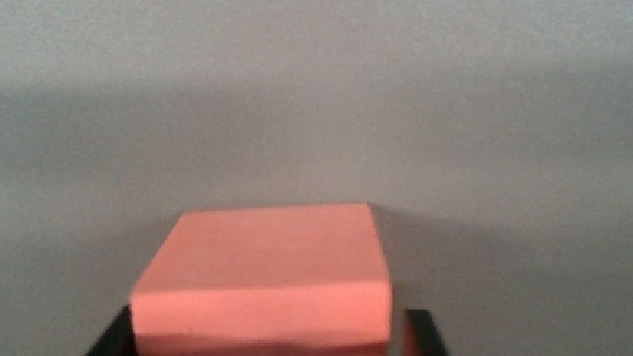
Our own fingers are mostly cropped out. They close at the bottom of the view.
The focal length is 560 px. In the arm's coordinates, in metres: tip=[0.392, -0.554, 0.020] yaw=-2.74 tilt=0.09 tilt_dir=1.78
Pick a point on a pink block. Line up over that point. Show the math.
Pink block: at (260, 306)
Spot straight below the gripper: (276, 347)
Gap right in the image ≈ 0.000 m
Gap up in the image ≈ 0.031 m
Image right, in the arm's axes = (cos(yaw), sin(yaw)) = (cos(-2.74), sin(-2.74)) = (-0.920, -0.391)
Image up, in the arm's axes = (-sin(yaw), cos(yaw)) = (0.391, -0.920)
Move = gap right × image right + gap up × image up = 0.000 × (-0.920, -0.391) + 0.031 × (0.391, -0.920) = (0.012, -0.029) m
Target = tip + move = (0.392, -0.554) + (0.012, -0.029) = (0.404, -0.583) m
Distance to move = √(0.012² + (-0.029)²) = 0.031 m
Already lined up (within 0.02 m)? 0.031 ≥ 0.02, so no
